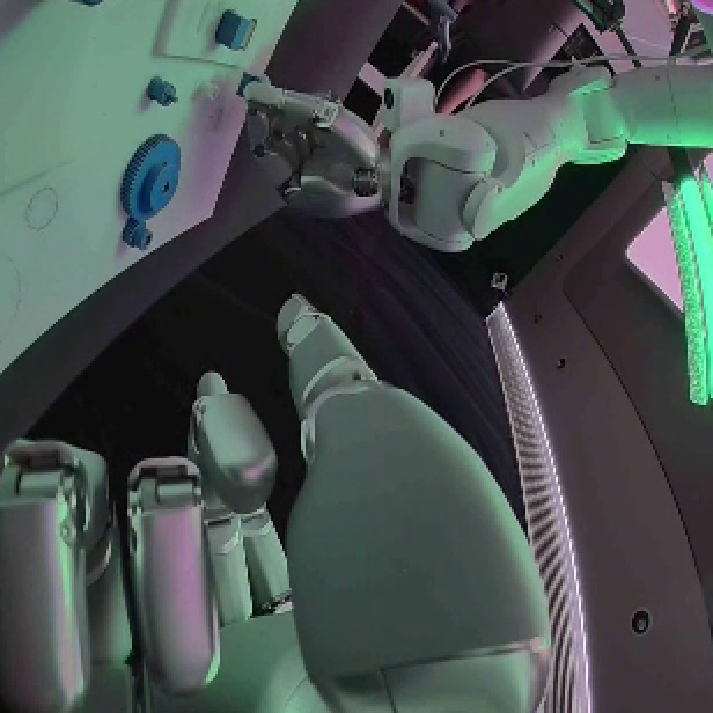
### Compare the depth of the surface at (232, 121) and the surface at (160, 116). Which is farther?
surface at (232, 121)

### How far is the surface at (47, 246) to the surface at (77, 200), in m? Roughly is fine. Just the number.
0.03

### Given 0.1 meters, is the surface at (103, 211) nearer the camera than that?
no

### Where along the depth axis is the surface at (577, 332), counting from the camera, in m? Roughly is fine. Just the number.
1.95

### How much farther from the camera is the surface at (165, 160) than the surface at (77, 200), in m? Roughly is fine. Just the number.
0.06

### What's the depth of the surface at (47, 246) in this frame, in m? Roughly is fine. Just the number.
0.13

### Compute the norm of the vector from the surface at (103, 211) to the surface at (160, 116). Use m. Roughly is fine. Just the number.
0.07

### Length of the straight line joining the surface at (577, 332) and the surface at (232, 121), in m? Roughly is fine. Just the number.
2.36

